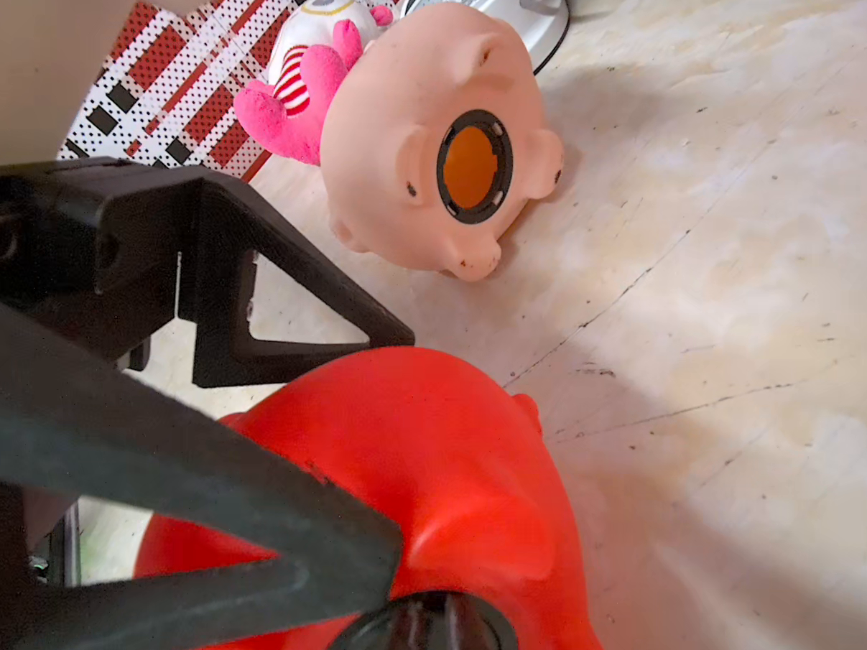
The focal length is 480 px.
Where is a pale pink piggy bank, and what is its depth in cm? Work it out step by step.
Location: (441, 150)
Edges: (337, 92), (548, 194)
Size in pixels = √((548 - 337)² + (194 - 92)²) = 234 px
Physical size ≈ 10.7 cm
Distance = focal length × physical size / size in pixels = 480 × 10.7 / 234 = 21.9 cm
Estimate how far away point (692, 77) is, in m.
0.24
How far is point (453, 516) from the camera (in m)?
0.09
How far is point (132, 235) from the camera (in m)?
0.11
